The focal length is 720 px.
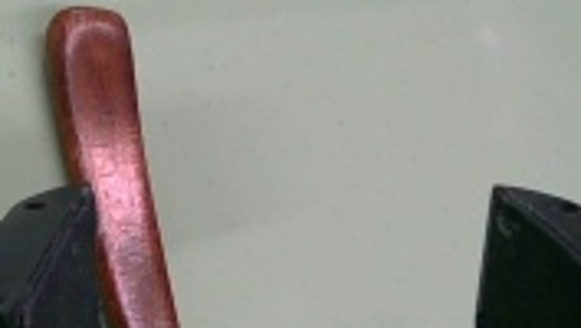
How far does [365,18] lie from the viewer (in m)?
0.197

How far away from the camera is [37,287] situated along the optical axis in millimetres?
68

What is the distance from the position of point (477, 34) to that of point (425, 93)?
0.039 meters

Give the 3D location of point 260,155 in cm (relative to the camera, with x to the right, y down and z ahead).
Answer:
(-0.7, -0.2, 15.9)

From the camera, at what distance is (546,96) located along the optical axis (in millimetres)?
246

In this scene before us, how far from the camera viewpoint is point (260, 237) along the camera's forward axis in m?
0.151

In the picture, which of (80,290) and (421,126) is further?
(421,126)

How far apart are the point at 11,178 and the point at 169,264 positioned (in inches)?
1.32

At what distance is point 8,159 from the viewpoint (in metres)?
0.121

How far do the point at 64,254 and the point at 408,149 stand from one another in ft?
0.420

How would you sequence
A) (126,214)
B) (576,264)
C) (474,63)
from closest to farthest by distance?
(576,264) → (126,214) → (474,63)

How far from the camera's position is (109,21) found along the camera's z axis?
13.4 centimetres

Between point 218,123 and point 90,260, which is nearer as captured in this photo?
point 90,260

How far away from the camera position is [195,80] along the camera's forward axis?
153 millimetres

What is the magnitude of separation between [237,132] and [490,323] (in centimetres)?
7.4

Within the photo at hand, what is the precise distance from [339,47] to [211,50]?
0.041 m

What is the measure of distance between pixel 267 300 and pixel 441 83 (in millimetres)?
93

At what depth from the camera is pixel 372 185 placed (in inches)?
7.02

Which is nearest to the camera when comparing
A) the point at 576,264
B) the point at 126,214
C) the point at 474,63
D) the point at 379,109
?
the point at 576,264

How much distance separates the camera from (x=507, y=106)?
229 mm

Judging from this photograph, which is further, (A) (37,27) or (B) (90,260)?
(A) (37,27)

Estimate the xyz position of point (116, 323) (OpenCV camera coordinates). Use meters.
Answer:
(-0.031, 0.028, 0.121)

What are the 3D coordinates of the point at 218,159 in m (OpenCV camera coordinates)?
(-0.016, -0.001, 0.151)
